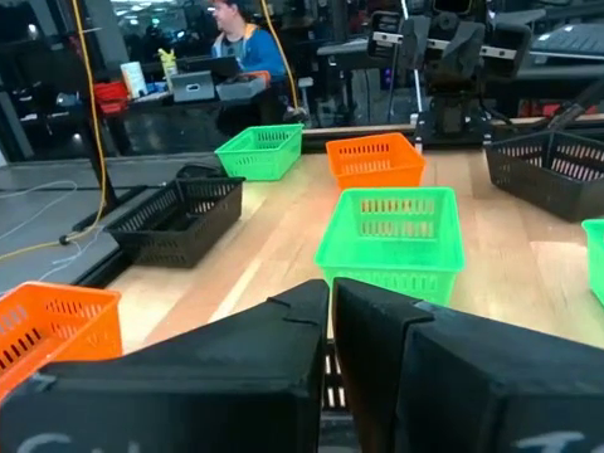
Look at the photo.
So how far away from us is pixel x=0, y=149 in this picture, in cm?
It's roughly 396.2 cm from the lens.
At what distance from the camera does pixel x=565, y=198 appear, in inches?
Approximately 17.3 in.
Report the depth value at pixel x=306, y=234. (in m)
Roughly 0.487 m.
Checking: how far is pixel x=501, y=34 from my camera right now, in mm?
That's 493 mm.
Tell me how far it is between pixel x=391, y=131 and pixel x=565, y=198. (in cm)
Best guess: 39.6 cm.
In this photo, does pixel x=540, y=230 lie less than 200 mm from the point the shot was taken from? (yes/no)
no
